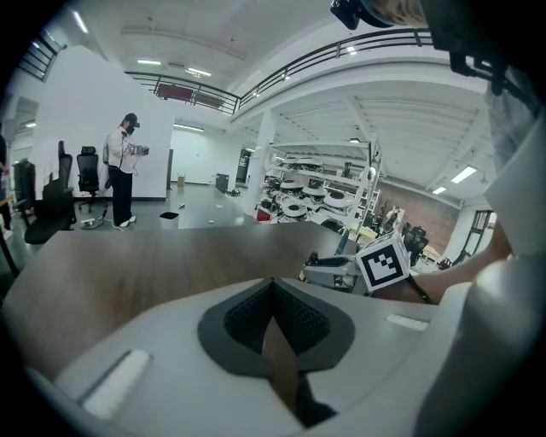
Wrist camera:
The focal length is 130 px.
the spot at (346, 178) distance from lens - 1.28 meters
the spot at (356, 149) distance from lens - 1.27 meters
the spot at (219, 222) distance from lens - 2.19 meters
the spot at (338, 114) distance from lens - 2.07 meters
the spot at (300, 148) distance from lens - 2.05 meters
the spot at (309, 253) distance from lens - 0.42 meters
